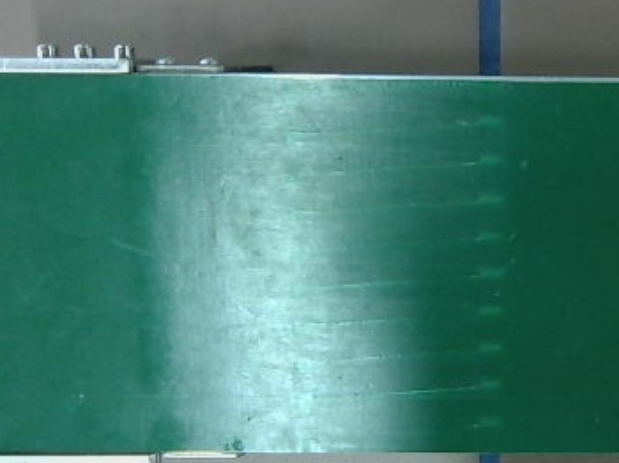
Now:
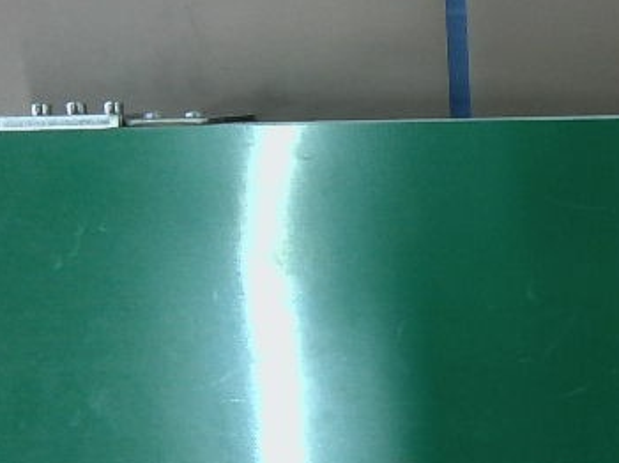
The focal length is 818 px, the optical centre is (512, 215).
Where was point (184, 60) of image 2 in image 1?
[198, 5]
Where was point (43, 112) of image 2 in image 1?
[49, 54]
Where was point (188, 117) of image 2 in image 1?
[202, 64]
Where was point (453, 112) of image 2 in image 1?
[483, 69]
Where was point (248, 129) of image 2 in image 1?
[263, 80]
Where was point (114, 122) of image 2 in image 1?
[124, 67]
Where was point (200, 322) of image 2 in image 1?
[208, 282]
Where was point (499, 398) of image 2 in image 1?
[520, 374]
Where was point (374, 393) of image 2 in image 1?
[388, 363]
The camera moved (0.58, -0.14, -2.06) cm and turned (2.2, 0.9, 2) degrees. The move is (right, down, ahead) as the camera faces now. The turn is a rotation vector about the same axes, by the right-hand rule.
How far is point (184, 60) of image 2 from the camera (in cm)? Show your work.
In image 1: (198, 5)
Lens distortion: small
With the camera's turn undone = (198, 5) rotated by (-2.2, -0.9, -2) degrees = (179, 48)
Parallax in y = 48 - 60 = -12 px
Pixels from centre = 48 - 215 = -167 px
Depth = (focal length × move down - pixels from centre × move ahead) / parallax = (818 × (-0.14) - (-167) × (-2.06)) / (-12) = (-114.52 - 344.02) / (-12) = -458.54 / (-12) = 38.2 cm
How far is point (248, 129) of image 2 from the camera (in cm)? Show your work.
In image 1: (263, 80)
Lens distortion: small
With the camera's turn undone = (263, 80) rotated by (-2.2, -0.9, -2) degrees = (246, 120)
Parallax in y = 120 - 129 = -9 px, too small to triangulate
Depth ≈ 32.6 cm
